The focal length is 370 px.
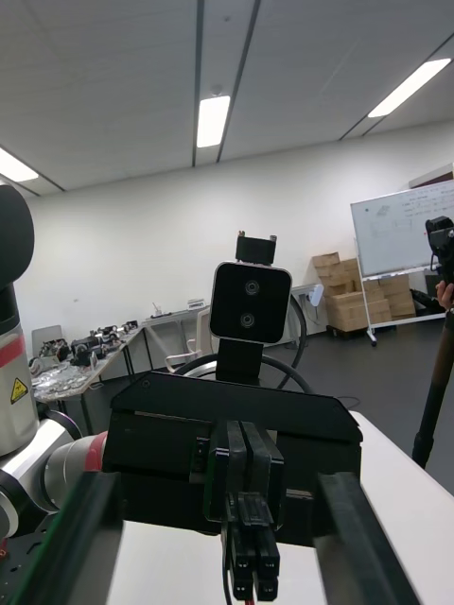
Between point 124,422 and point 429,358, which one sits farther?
point 429,358

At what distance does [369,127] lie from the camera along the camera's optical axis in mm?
5057

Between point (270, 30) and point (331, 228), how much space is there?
307.1cm

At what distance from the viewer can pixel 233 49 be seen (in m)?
2.744

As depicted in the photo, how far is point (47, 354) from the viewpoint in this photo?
10.331 feet

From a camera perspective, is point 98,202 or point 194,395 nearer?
point 194,395

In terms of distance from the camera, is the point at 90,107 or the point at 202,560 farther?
the point at 90,107

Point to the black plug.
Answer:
(253, 558)

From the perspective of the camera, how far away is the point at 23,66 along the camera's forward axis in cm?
238.5

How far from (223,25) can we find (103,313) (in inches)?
146.05

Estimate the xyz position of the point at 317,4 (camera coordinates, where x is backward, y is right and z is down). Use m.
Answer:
(-2.464, 0.641, -2.009)

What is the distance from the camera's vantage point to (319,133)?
16.221 feet

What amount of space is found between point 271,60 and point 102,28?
142.4 cm

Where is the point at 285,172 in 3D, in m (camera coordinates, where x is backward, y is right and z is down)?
(-5.266, 0.900, -1.862)

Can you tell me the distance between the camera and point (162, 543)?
2.346 ft

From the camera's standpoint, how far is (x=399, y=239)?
14.899 ft

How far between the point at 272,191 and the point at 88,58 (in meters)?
3.236

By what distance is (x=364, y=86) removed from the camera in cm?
380.4
